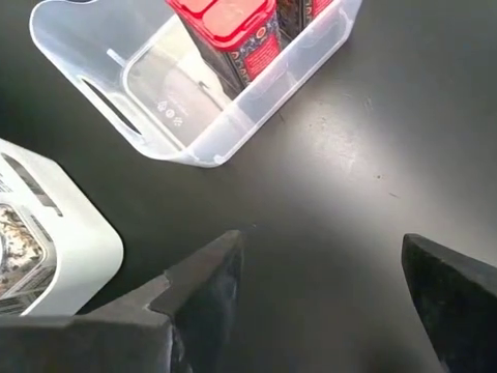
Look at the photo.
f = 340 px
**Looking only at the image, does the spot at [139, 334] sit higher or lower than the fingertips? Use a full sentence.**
The spot at [139, 334] is lower in the image.

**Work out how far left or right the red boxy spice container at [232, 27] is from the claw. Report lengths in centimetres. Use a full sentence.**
I need to move sideways to line up with the red boxy spice container at [232, 27], and the move is 4.5 centimetres left.

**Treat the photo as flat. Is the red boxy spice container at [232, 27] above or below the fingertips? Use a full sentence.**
The red boxy spice container at [232, 27] appears above the fingertips in the photo.

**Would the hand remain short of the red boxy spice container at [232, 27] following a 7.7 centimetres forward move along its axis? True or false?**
true

